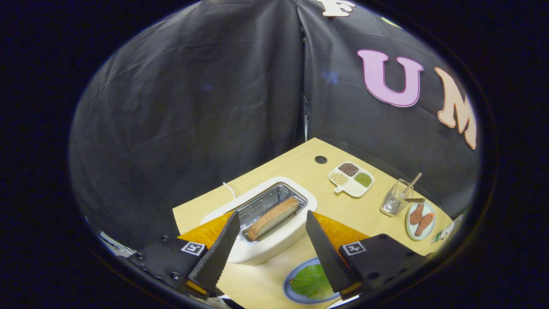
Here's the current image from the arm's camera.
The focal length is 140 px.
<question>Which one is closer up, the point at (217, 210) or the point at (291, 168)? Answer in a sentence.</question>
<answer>Of the point at (217, 210) and the point at (291, 168), the one in front from the camera's view is the point at (217, 210).</answer>
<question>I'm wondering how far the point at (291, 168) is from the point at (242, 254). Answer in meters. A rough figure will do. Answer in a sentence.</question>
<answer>Measured point to point, the point at (242, 254) and the point at (291, 168) are 0.43 m apart.</answer>
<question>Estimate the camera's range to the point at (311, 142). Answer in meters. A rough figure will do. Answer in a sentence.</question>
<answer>The camera depth at the point at (311, 142) is 0.73 m.</answer>
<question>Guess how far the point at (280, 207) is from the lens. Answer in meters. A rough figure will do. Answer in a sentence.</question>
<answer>The estimated depth of the point at (280, 207) from the camera is 0.17 m.</answer>
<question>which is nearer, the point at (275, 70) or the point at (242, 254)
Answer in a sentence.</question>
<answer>Comparing the point at (275, 70) with the point at (242, 254), the nearer to the camera is the point at (242, 254).</answer>
